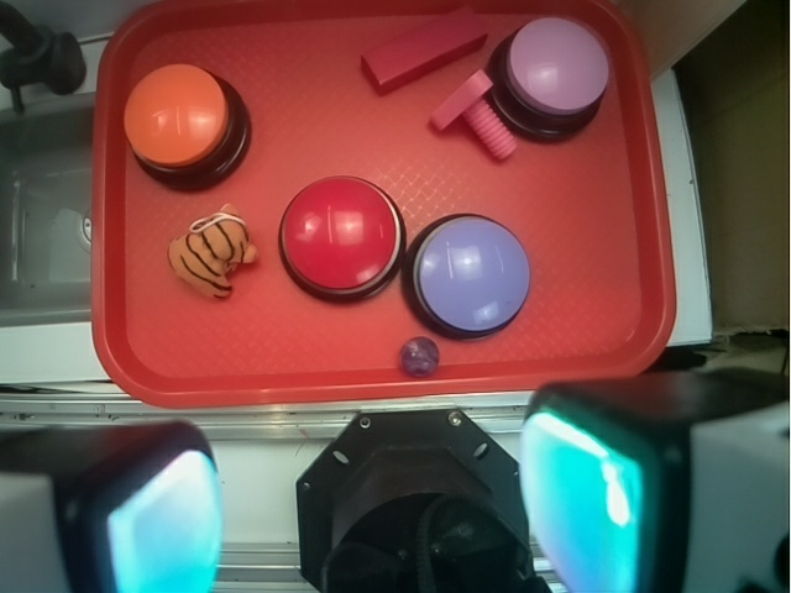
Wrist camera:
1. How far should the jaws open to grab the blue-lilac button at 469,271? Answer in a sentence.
The physical width of the blue-lilac button at 469,271 comes out to 7.8 cm.
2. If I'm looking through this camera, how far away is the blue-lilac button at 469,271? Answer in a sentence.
In this image, the depth of the blue-lilac button at 469,271 is roughly 26.0 cm.
